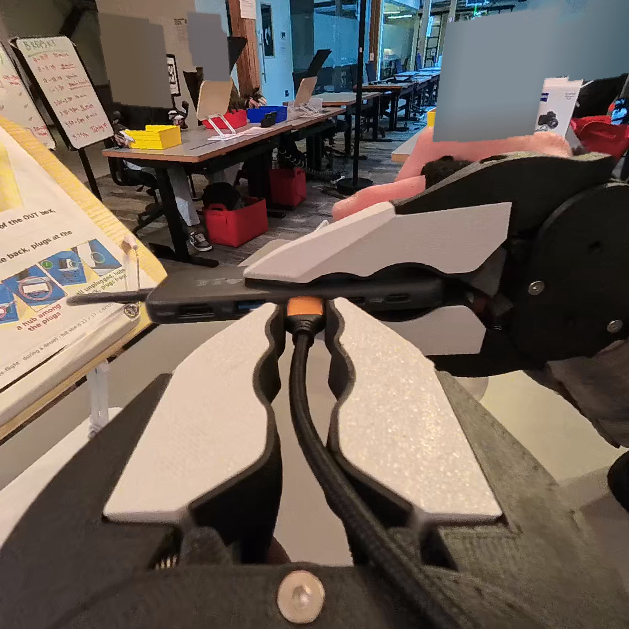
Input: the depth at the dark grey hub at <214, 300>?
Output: 144 millimetres, roughly.
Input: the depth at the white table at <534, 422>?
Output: 418 millimetres, roughly.
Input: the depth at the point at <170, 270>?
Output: 2573 millimetres, roughly.
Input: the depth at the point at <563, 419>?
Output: 422 millimetres, roughly.
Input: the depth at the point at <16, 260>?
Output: 274 millimetres, roughly.
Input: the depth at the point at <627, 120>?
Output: 2545 millimetres, roughly.
